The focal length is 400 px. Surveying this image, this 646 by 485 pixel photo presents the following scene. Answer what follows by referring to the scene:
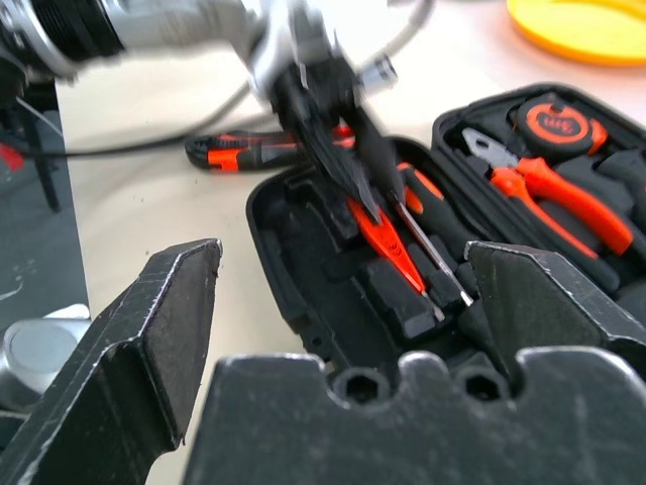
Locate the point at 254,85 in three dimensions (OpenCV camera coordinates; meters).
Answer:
(-0.042, -0.101, 0.261)

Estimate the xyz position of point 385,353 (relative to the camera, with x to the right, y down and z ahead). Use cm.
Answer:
(3.5, 6.1, 21.7)

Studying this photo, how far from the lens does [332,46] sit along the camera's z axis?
0.245 meters

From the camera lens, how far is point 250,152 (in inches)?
12.33

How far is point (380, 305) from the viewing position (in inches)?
8.87

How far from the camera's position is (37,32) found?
0.774ft

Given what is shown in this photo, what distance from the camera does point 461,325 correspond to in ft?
0.712

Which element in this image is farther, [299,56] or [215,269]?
[299,56]

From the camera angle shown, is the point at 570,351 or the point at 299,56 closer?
the point at 570,351

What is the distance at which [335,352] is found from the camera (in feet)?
0.656

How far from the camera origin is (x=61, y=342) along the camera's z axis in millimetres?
383

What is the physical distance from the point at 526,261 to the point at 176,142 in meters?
0.325

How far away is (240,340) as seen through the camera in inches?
9.15

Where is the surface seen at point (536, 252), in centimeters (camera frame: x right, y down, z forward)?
(4.3, 0.2, 7.9)

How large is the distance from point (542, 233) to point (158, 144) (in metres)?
0.299

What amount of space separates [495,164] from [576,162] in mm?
58

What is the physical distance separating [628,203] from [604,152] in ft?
0.209

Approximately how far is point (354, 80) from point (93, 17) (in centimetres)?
16.0

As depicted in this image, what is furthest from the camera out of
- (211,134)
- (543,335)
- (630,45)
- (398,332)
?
(630,45)

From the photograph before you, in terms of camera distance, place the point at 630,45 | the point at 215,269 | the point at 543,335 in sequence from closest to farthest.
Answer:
the point at 543,335
the point at 215,269
the point at 630,45

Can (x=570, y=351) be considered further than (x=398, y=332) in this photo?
No

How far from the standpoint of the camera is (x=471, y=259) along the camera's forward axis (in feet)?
0.335

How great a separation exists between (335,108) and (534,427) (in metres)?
0.231
